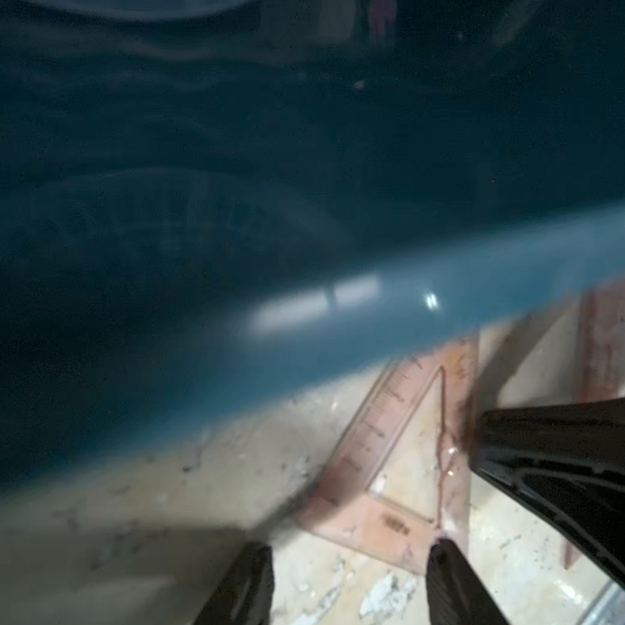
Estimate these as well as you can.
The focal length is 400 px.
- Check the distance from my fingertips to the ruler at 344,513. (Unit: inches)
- 0.6 inches.
